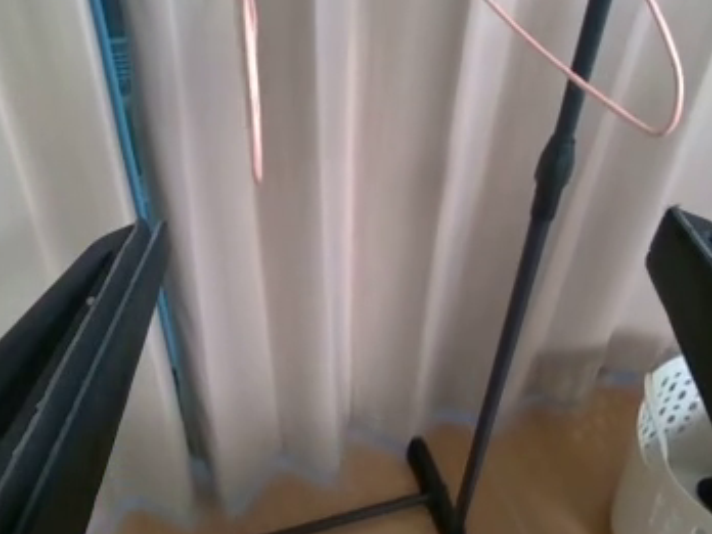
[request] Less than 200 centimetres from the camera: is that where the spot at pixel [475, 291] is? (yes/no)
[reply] Yes
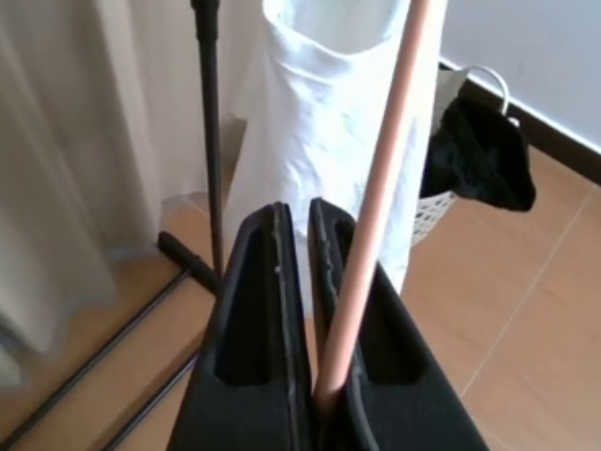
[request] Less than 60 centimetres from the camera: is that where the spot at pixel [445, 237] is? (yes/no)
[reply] No
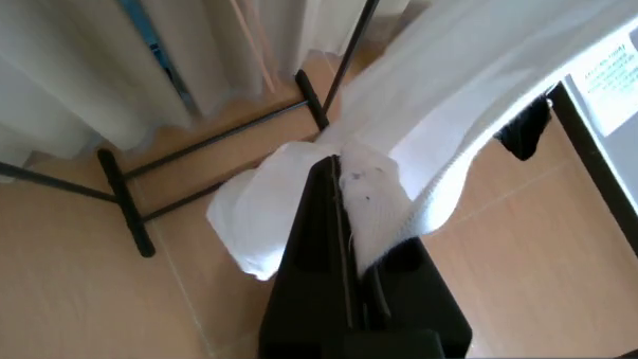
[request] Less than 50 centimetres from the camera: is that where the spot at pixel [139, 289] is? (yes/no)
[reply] No
